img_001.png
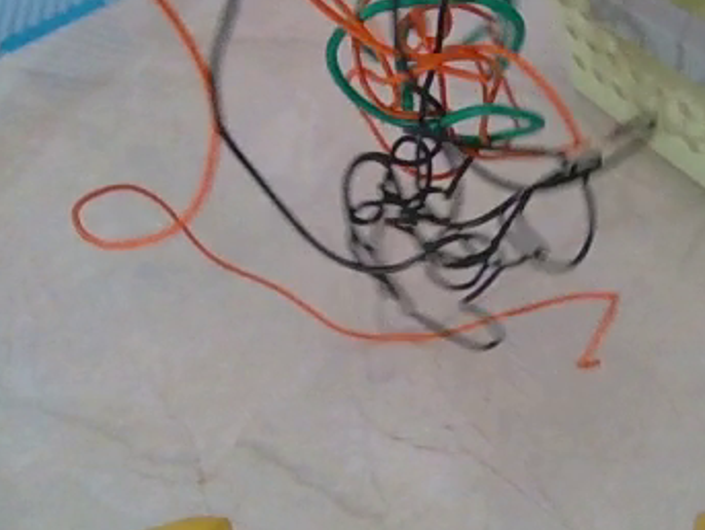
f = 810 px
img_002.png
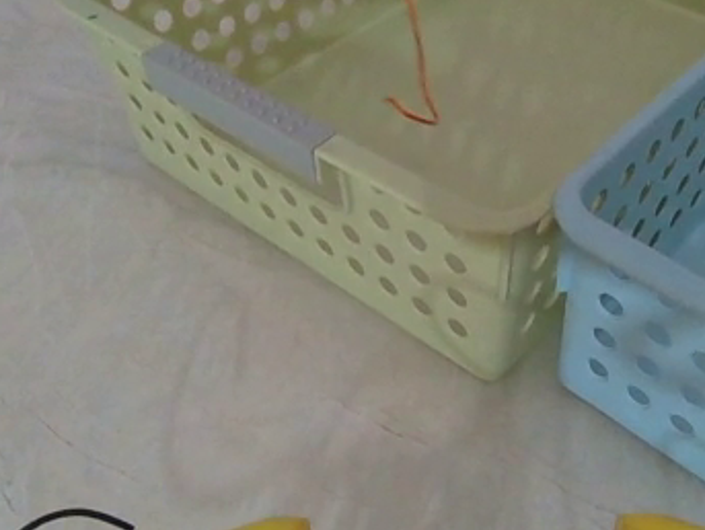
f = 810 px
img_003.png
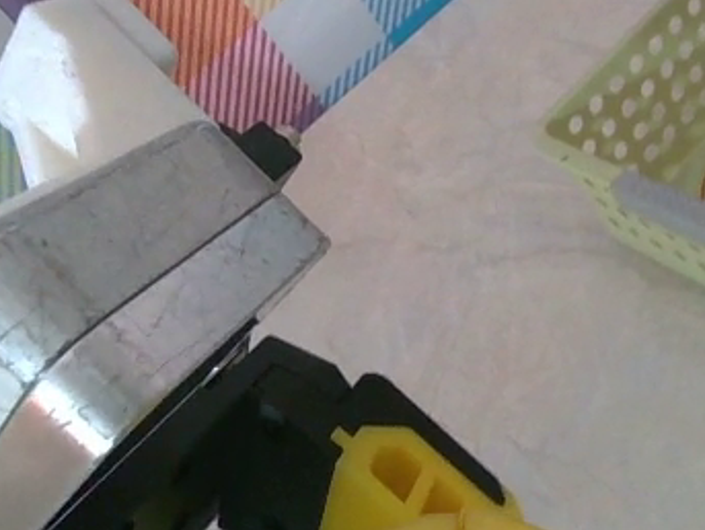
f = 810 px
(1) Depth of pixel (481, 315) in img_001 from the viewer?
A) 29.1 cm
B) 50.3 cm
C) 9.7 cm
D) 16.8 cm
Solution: A
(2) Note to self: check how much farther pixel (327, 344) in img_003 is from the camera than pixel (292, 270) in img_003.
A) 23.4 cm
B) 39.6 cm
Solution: B
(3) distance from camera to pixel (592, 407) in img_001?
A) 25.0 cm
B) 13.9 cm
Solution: A
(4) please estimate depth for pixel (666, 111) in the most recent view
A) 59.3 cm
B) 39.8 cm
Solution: B
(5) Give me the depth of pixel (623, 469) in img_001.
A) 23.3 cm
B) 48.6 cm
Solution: A
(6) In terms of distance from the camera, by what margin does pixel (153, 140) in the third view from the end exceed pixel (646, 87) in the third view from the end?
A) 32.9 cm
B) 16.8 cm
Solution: B
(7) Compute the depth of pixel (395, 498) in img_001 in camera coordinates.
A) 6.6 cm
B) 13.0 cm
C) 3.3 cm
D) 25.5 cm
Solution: D
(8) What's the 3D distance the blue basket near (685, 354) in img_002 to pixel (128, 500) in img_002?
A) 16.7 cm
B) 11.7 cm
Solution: A
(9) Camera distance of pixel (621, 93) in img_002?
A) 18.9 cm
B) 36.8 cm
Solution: B
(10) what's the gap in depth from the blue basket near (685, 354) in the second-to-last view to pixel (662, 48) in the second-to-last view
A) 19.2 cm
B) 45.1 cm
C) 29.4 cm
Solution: A
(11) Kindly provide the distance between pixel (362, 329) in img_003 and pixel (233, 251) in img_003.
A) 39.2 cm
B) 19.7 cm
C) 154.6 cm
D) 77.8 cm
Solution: A
